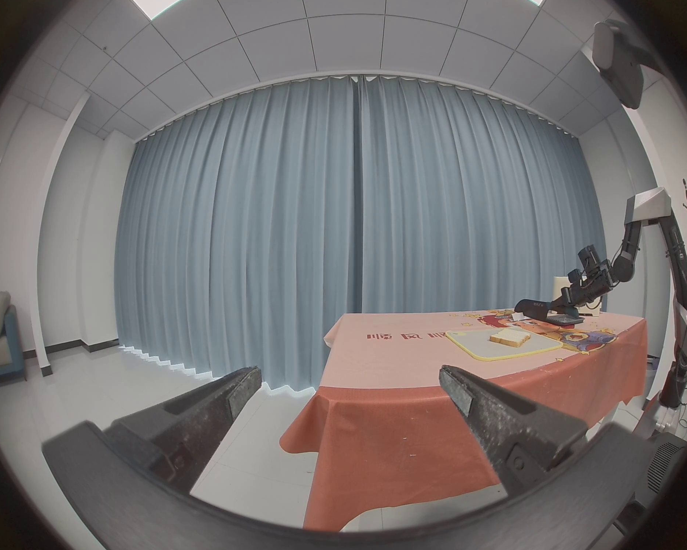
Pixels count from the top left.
The point at column 435, row 110 or the point at column 311, row 432, farther from camera?
a. the point at column 311, row 432
b. the point at column 435, row 110
Answer: b
Distance of the point at column 488, row 166 relative to the point at column 408, row 150?
a. 40 cm
b. 72 cm
Answer: b
Now determine: the point at column 307, row 428 or the point at column 408, row 150, which is farther from the camera?
a. the point at column 307, row 428
b. the point at column 408, row 150
Answer: b
From the camera's point of view, is the point at column 488, row 166 more than 80 cm away?
a. Yes
b. No
Answer: a
Could you estimate how far the point at column 339, row 174 is from the camera?
a. 184 cm
b. 130 cm
Answer: b
So how far away from us is the point at column 347, row 231 in this picture?
a. 128 cm
b. 260 cm
Answer: a
